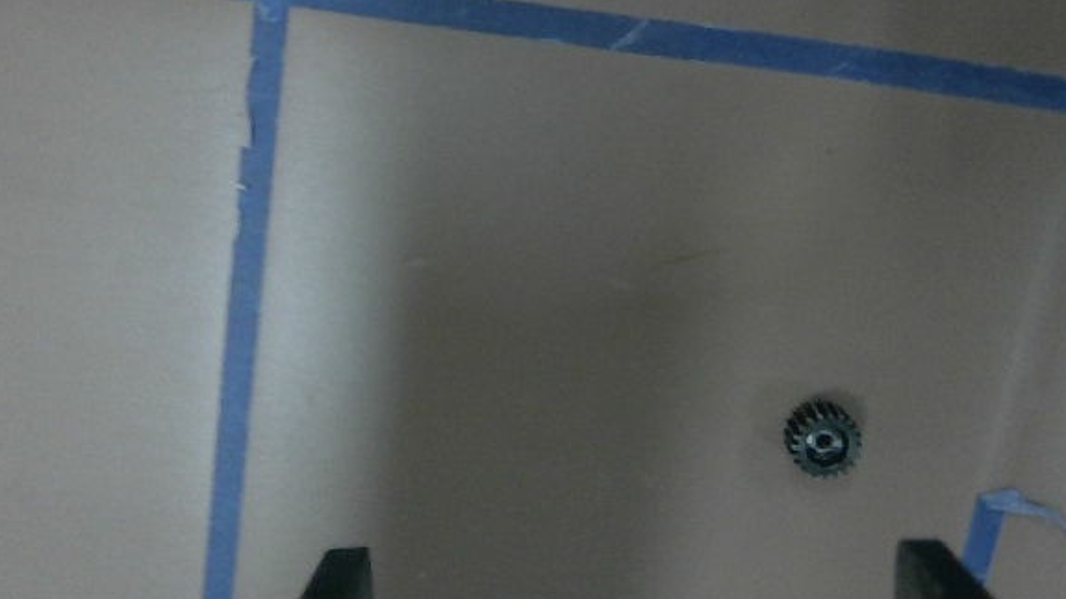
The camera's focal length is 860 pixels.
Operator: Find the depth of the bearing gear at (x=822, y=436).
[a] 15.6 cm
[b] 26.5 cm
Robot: b
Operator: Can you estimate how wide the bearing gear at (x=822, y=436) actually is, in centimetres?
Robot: 2.4 cm
